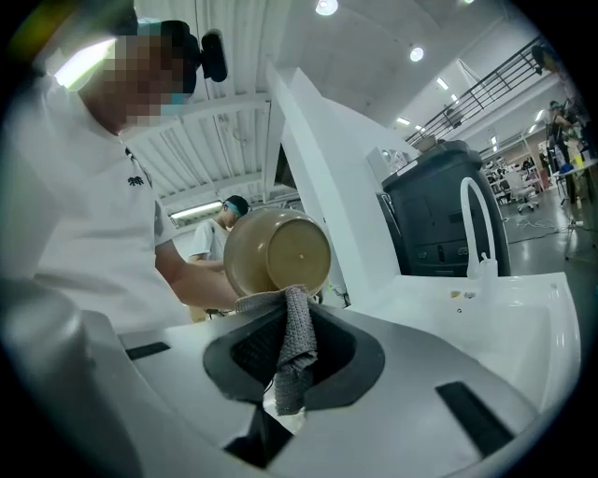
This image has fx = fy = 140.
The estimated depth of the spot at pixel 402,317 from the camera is 1.3 feet.
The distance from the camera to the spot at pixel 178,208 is 8.4 feet.
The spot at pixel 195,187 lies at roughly 7.8 feet from the camera.
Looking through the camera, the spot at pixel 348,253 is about 2.3 feet away.
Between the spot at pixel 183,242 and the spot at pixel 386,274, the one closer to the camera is the spot at pixel 386,274.
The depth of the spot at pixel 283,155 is 7.5 feet.
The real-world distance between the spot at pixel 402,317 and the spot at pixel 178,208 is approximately 12.6 feet.
